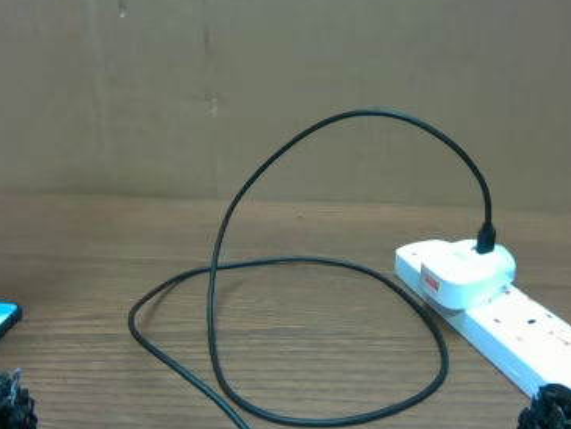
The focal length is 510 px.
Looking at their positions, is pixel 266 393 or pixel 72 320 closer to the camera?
pixel 266 393

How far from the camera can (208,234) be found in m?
0.563

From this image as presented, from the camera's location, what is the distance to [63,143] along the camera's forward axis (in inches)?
25.76

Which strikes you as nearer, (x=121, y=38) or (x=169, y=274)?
(x=169, y=274)

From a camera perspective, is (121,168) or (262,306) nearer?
(262,306)

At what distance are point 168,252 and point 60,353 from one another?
162mm

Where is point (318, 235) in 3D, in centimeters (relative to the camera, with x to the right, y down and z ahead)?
(3.6, 2.3, 55.4)

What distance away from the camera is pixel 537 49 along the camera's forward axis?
21.17 inches

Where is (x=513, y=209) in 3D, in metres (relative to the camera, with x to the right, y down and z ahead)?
(0.273, -0.006, 0.605)

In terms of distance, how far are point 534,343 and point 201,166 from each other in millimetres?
433

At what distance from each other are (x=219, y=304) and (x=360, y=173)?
0.875ft

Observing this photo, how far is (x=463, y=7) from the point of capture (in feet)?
1.742

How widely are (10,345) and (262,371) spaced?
0.660ft

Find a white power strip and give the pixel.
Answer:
(527,332)

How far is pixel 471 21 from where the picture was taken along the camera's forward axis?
536 millimetres

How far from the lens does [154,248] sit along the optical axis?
535mm

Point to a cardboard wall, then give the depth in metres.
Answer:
(420, 36), 0.549 metres

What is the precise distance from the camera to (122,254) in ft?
1.713

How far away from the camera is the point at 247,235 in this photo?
55.7 centimetres
